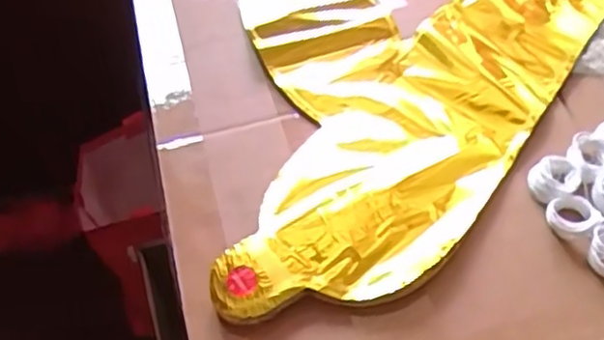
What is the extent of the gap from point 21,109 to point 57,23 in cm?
32.1

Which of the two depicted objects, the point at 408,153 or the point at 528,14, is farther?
the point at 528,14

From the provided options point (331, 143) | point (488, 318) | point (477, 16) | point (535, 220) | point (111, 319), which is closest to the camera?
point (488, 318)

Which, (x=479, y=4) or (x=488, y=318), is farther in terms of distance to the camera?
(x=479, y=4)

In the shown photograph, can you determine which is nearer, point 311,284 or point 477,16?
point 311,284

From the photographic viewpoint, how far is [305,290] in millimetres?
345

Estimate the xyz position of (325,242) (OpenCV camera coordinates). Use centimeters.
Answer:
(1.3, 3.9, 36.5)

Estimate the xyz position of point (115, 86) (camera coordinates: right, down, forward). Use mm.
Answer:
(-234, -106, 886)

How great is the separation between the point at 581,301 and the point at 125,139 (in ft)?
2.540

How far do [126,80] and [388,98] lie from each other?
0.507 m

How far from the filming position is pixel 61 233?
1.312m

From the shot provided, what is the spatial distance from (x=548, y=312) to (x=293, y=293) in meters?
0.128

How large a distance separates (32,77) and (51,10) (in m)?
0.221

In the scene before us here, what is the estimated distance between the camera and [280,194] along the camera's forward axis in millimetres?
391

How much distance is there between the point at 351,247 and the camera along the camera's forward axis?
359 millimetres

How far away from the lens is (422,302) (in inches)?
13.55

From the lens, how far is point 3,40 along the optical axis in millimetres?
762

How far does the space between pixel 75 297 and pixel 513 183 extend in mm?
1124

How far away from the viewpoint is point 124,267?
96.9 cm

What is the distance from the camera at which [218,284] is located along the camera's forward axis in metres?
0.348

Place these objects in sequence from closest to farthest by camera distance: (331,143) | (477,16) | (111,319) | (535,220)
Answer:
(535,220), (331,143), (477,16), (111,319)

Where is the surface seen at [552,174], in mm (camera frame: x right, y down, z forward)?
(142, 3, 376)

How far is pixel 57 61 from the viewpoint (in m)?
0.823
